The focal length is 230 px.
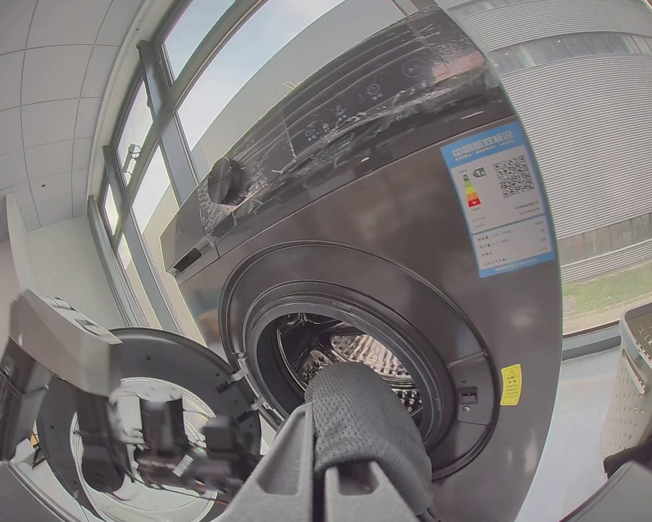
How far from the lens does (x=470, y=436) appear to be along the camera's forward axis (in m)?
0.207

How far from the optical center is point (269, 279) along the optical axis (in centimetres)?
29.9

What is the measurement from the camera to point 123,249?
2500 millimetres

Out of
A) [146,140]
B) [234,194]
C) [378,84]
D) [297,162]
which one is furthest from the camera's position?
[146,140]

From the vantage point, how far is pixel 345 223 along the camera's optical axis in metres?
0.218

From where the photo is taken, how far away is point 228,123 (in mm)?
1130

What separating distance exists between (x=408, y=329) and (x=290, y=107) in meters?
0.264

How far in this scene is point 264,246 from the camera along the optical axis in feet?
0.902

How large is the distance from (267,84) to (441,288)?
1244 mm

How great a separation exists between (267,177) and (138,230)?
2812mm

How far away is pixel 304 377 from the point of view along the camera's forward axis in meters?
0.466

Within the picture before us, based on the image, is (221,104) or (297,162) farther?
(221,104)

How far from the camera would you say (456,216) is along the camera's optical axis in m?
0.170

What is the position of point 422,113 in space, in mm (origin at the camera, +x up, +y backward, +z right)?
(117, -157, 76)

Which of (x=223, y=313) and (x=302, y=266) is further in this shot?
(x=223, y=313)

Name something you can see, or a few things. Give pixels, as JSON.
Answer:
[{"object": "garment", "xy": [364, 432]}]

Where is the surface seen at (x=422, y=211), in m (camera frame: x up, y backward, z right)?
(0.042, -0.182, 0.081)

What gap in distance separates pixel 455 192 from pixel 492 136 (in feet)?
0.178
